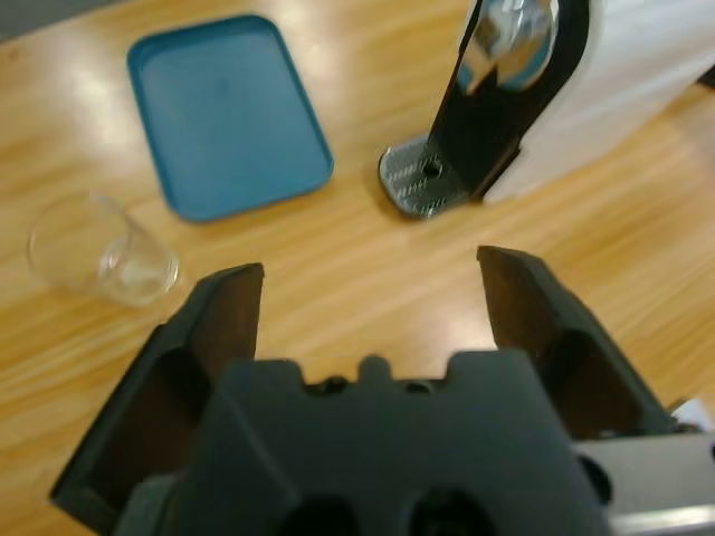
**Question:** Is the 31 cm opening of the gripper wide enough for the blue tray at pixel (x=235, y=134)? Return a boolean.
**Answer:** True

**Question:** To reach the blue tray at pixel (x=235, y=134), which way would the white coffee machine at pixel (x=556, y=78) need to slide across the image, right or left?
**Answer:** Left.

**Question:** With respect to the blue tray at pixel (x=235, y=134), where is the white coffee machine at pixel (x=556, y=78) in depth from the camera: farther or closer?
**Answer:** Closer.

